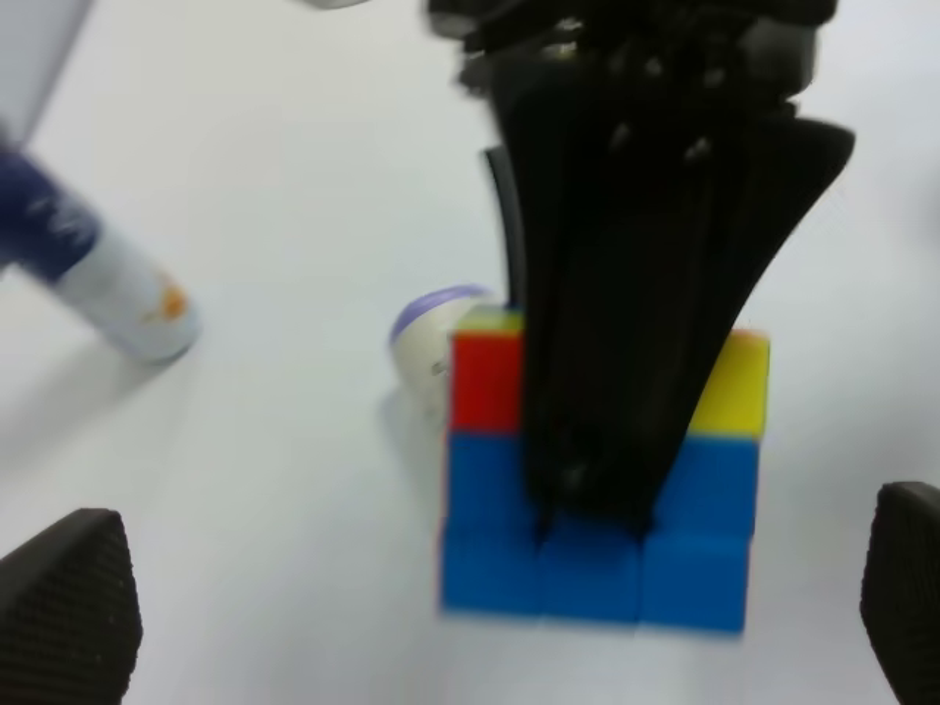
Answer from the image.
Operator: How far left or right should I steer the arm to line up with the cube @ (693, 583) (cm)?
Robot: Right 3.6 centimeters
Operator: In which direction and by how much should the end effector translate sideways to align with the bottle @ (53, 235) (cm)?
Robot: Left 17.3 centimeters
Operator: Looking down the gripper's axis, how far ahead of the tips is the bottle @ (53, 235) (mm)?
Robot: About 263 millimeters
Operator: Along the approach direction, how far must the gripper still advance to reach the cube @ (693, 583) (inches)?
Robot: About 1.2 inches
